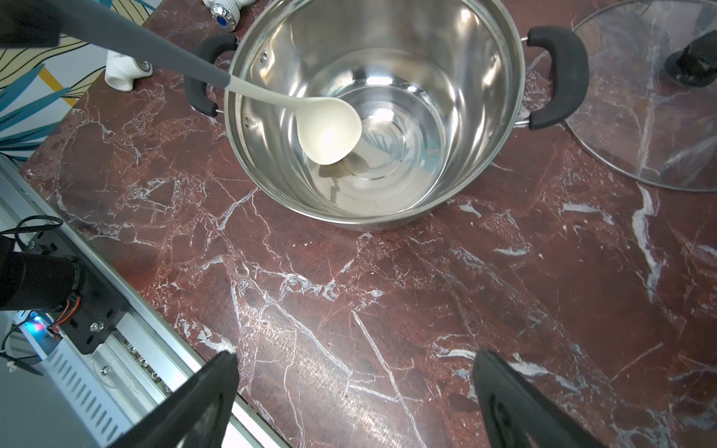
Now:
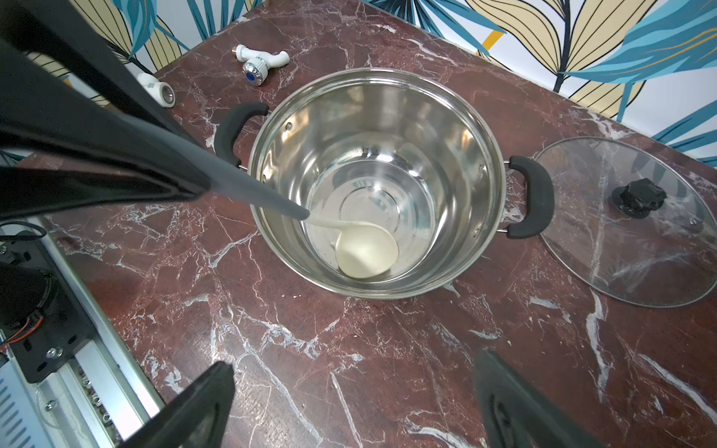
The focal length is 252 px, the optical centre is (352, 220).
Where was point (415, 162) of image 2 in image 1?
[413, 73]
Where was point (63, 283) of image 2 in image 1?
[90, 266]
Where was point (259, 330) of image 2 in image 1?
[276, 281]
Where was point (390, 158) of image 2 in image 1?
[385, 79]
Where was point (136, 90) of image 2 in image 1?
moved
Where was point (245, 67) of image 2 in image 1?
[214, 10]
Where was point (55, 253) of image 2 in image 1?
[77, 241]
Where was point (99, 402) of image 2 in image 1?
[145, 363]
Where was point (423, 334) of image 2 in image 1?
[443, 261]
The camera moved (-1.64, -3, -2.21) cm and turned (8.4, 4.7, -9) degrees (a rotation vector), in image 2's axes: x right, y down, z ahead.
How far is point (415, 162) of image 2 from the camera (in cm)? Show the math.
Same point in image 1: (413, 73)
Lens distortion: small, but non-square pixels can throw off triangulation
Depth by eye ≈ 35.5 cm
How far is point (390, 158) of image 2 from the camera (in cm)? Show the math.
Same point in image 1: (385, 79)
Lens distortion: small, but non-square pixels can throw off triangulation
Depth by eye ≈ 37.5 cm
